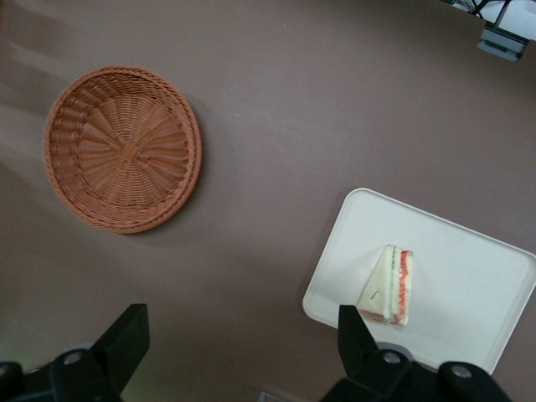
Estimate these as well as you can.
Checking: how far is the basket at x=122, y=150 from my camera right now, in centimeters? roughly 60.9 cm
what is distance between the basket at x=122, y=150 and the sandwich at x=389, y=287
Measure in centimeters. roughly 55.9 cm
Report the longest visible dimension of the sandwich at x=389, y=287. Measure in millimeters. roughly 140 mm
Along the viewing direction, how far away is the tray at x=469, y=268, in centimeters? roughly 59.1 cm
